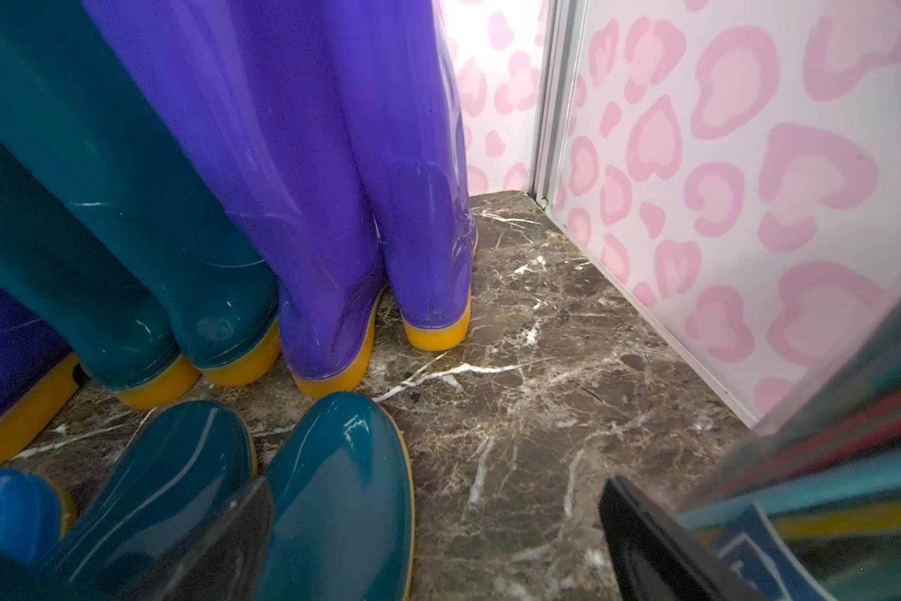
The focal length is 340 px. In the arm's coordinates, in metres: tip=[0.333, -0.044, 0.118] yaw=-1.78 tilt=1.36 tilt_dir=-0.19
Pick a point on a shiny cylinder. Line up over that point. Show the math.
Shiny cylinder: pixel (816, 471)
Spot straight below the gripper: below the picture
Error right in the picture ≈ 0.119 m
Error up in the picture ≈ 0.011 m
Picture right, in the arm's axes = (cos(yaw), sin(yaw)) = (cos(-1.78), sin(-1.78)) = (-0.208, -0.978)
Picture up, in the arm's axes = (-sin(yaw), cos(yaw)) = (0.978, -0.208)
Move = error right * picture right + error up * picture up = 0.119 * (-0.208, -0.978) + 0.011 * (0.978, -0.208) = (-0.014, -0.119) m
New position = tip + move = (0.333, -0.044) + (-0.014, -0.119) = (0.319, -0.163) m
Length of the move = sqrt((-0.014)^2 + (-0.119)^2) = 0.120 m
Already lined up (within 0.02 m)? 0.120 >= 0.02, so no
